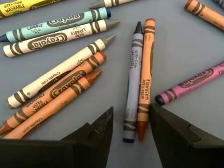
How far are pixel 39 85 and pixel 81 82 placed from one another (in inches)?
1.14

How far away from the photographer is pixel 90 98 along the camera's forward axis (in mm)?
110

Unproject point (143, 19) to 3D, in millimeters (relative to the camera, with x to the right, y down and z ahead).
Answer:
(26, -54, 125)

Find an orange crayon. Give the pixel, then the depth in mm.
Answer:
(145,76), 106 mm

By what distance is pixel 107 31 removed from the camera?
0.401 feet

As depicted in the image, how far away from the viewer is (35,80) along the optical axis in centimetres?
10.6

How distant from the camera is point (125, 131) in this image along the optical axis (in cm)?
10.1

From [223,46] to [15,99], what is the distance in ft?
0.533

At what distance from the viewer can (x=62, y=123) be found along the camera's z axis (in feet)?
0.346

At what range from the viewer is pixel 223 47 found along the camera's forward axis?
0.120m

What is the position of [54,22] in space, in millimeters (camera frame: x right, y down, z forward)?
(-44, -47, 116)

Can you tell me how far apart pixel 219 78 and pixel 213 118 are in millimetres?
31

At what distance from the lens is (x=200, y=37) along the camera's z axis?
0.122 meters

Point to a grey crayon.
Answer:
[131,79]

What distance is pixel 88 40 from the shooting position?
0.120m

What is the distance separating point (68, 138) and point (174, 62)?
9.5 cm
